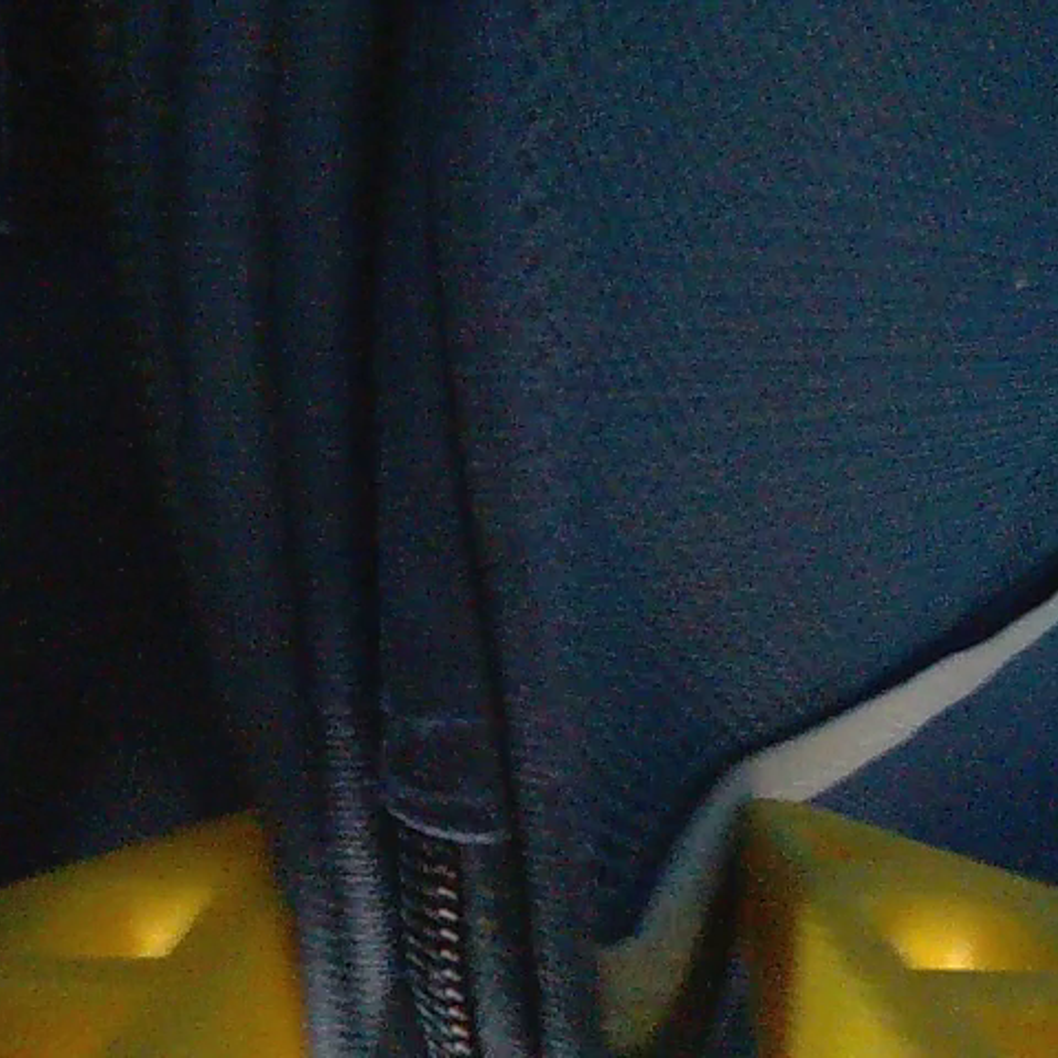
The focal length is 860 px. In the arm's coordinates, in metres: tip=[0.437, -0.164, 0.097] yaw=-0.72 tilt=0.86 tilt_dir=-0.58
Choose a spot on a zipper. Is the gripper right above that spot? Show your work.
Zipper: at (433, 929)
Where the gripper would land: (540, 843)
Offset right in the picture ≈ -0.020 m
Offset up in the picture ≈ 0.008 m, ignoring height (the point only appears below the landing spot because of the viewpoint)
Picture right, in the arm's axes = (cos(yaw), sin(yaw)) = (cos(-0.72), sin(-0.72)) = (0.752, -0.659)
Picture up, in the arm's axes = (-sin(yaw), cos(yaw)) = (0.659, 0.752)
Move = offset right · picture right + offset up · picture up = -0.020 · (0.752, -0.659) + 0.008 · (0.659, 0.752) = (-0.010, 0.019) m
Target = tip + move = (0.437, -0.164) + (-0.010, 0.019) = (0.427, -0.145) m
Distance to move = √((-0.010)² + 0.019²) = 0.021 m
Lined up (within 0.02 m)? 0.021 ≥ 0.02, so no
